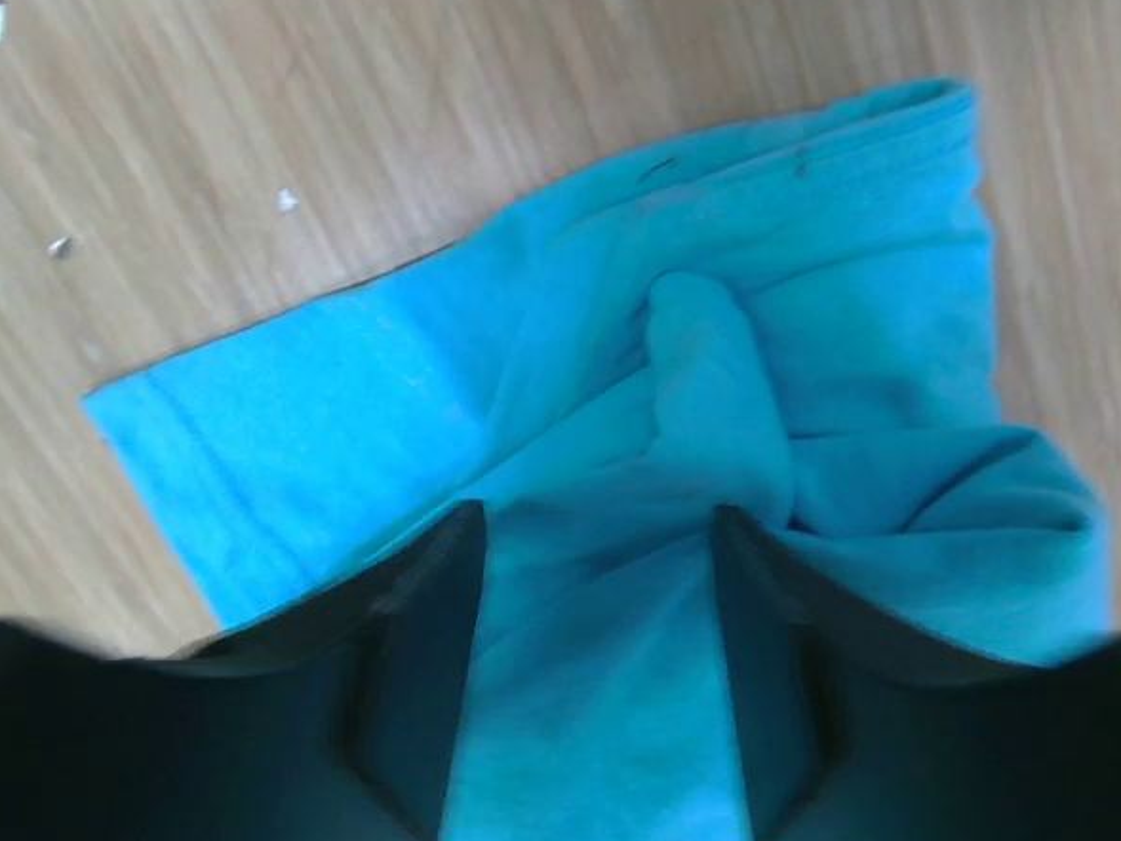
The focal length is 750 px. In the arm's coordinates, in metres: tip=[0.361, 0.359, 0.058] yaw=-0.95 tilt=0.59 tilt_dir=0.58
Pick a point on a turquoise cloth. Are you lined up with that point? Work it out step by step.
Turquoise cloth: at (739, 312)
Where the gripper would land: (594, 521)
Offset right in the picture: about 0.031 m
Offset up in the picture: about 0.040 m
Picture right, in the arm's axes = (cos(yaw), sin(yaw)) = (cos(-0.95), sin(-0.95)) = (0.582, -0.813)
Picture up, in the arm's axes = (-sin(yaw), cos(yaw)) = (0.813, 0.582)
Move = offset right * picture right + offset up * picture up = 0.031 * (0.582, -0.813) + 0.040 * (0.813, 0.582) = (0.051, -0.002) m
New position = tip + move = (0.361, 0.359) + (0.051, -0.002) = (0.412, 0.357) m
Distance to move = sqrt(0.051^2 + (-0.002)^2) = 0.051 m
Lined up (within 0.02 m)? 0.051 >= 0.02, so no
